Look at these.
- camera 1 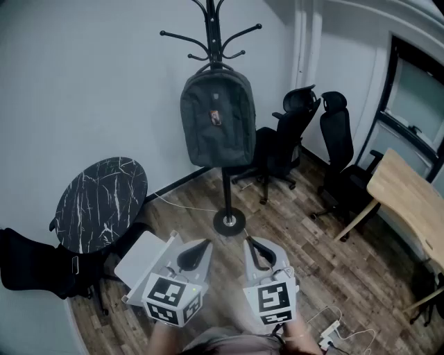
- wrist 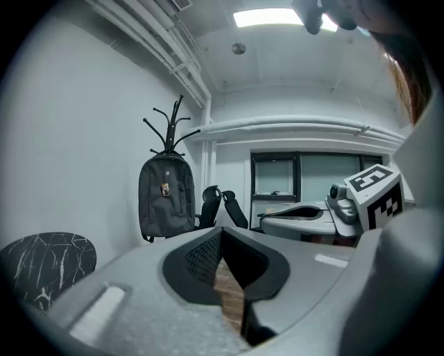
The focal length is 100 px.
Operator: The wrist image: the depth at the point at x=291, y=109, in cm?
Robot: About 147.6 cm
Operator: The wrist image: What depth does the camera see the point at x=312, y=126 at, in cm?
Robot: About 115.7 cm
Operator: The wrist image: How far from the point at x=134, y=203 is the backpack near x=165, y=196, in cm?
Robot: About 80.0 cm
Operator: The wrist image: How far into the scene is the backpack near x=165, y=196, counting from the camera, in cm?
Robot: About 52.4 cm
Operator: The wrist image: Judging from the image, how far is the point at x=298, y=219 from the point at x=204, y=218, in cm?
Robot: About 104.4 cm
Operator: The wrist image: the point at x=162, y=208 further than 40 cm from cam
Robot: Yes
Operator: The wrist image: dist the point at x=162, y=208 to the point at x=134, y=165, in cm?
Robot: About 85.0 cm
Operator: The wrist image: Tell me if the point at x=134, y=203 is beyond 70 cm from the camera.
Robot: Yes
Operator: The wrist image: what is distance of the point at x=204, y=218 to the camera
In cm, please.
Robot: About 104.3 cm
